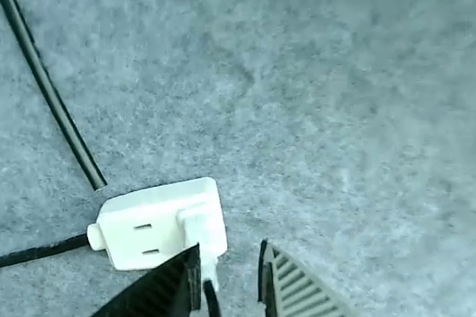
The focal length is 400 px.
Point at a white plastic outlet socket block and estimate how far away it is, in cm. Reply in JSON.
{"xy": [146, 229], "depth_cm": 16.0}
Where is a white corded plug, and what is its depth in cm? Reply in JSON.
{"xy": [198, 227], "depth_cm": 14.5}
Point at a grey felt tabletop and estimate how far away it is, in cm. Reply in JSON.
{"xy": [367, 120], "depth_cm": 16.4}
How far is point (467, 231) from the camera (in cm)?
18.8
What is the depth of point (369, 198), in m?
0.178
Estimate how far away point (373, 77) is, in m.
0.156
